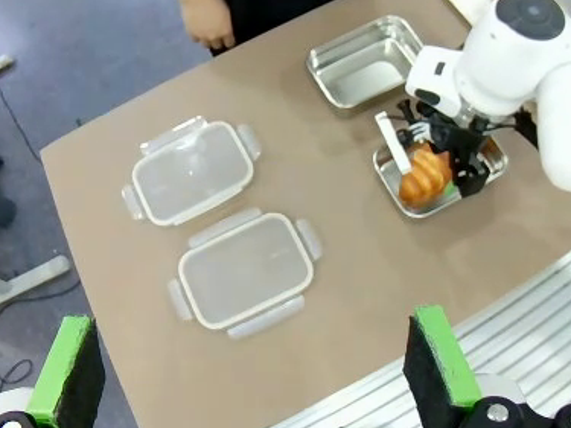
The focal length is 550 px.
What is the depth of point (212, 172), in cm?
88.5
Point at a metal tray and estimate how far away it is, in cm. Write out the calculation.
Pixel: (366, 64)
Edge pixels: (320, 88), (416, 35)
Span in the image = sqrt((416 - 320)^2 + (88 - 35)^2) = 110 px
True span ≈ 18.8 cm
Distance = focal length * true span / span in the image = 550 * 18.8 / 110 = 94.0 cm
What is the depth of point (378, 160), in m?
0.847
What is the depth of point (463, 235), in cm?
78.8
